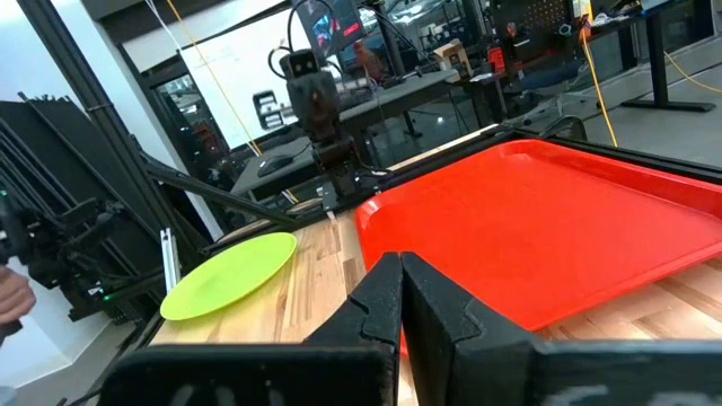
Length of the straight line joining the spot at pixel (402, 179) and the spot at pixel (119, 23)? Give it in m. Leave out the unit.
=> 3.454
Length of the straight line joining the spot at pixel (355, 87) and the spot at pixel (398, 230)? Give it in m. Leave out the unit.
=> 0.248
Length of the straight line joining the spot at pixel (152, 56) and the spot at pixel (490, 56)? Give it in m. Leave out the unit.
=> 2.800
